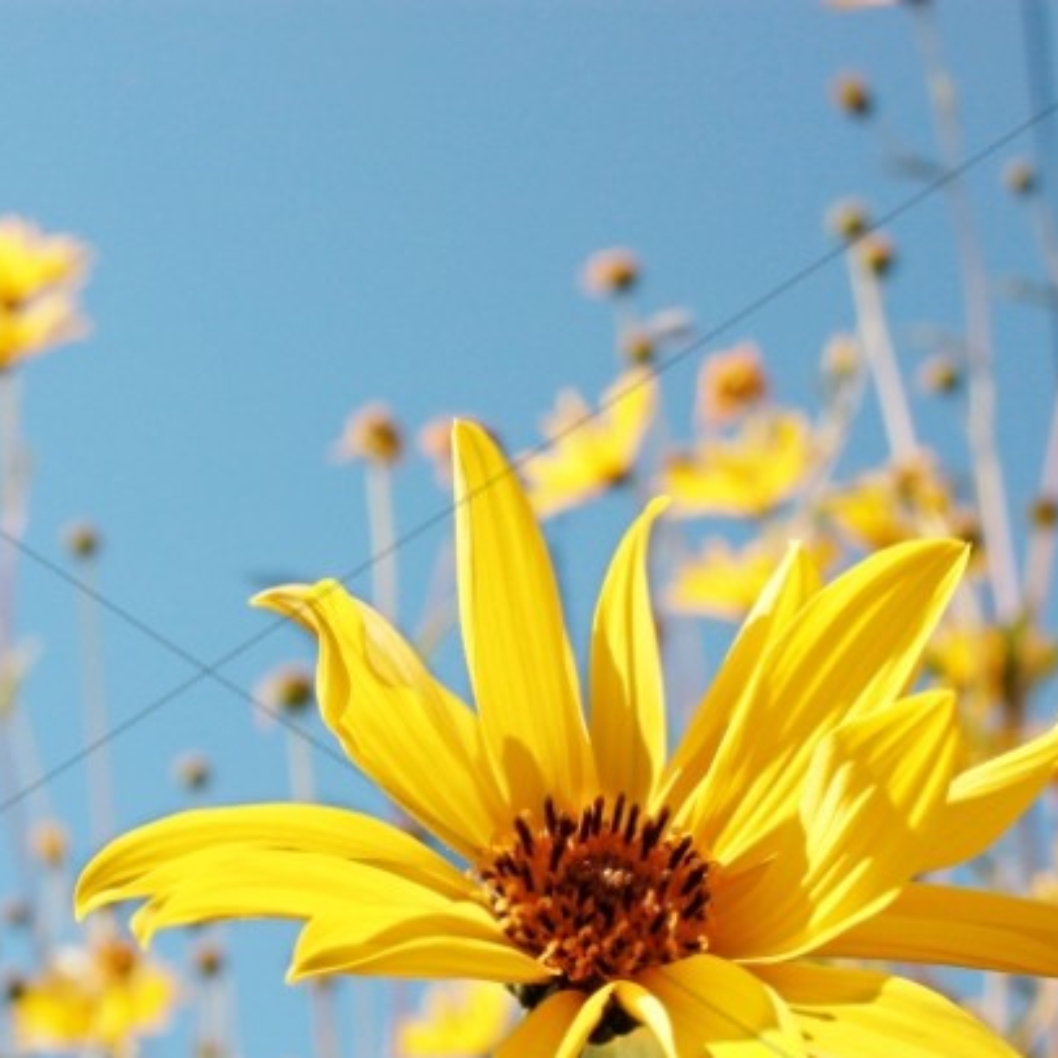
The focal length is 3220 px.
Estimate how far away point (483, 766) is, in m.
0.265
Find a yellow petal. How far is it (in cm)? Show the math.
Position in the image: (258, 831)
Edges: (92, 862), (439, 857)
Size in the image = sqrt((439 - 92)^2 + (862 - 857)^2) = 347 px
Physical size: about 2.7 cm
Depth = focal length * physical size / size in the image = 3220 * 2.7 / 347 = 25.1 cm
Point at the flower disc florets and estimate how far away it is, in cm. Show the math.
Position in the image: (600, 893)
Edges: (475, 877), (709, 903)
Size in the image = sqrt((709 - 475)^2 + (903 - 877)^2) = 235 px
Physical size: about 1.9 cm
Depth = focal length * physical size / size in the image = 3220 * 1.9 / 235 = 26.0 cm
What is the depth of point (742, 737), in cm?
26.1
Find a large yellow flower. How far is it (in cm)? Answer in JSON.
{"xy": [652, 838], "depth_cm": 26.6}
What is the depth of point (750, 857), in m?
0.260
